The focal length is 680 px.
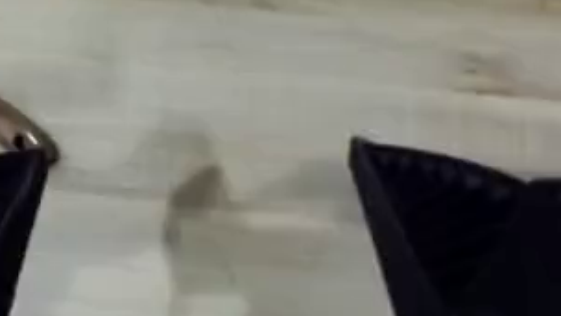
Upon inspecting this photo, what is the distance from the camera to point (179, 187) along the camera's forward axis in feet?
1.45

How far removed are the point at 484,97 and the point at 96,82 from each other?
25.5cm

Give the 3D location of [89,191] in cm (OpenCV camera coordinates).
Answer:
(-12.6, 2.2, 43.8)

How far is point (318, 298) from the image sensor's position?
0.44 m

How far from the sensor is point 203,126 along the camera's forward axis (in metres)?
0.45

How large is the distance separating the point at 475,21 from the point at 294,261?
198 mm

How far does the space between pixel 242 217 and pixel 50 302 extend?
0.445ft

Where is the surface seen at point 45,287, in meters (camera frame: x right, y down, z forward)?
(-0.153, 0.084, 0.431)

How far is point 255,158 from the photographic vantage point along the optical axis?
0.45 m

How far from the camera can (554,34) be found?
1.519 feet

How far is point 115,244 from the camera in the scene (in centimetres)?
43.6

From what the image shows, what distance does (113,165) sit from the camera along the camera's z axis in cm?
44.0

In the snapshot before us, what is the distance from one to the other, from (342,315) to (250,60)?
0.568 ft

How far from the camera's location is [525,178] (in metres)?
0.46

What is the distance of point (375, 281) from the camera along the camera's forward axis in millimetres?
443

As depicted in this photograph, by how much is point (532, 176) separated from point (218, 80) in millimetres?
208

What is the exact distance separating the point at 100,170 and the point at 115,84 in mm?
59

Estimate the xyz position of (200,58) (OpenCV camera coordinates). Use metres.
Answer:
(-0.054, -0.067, 0.449)
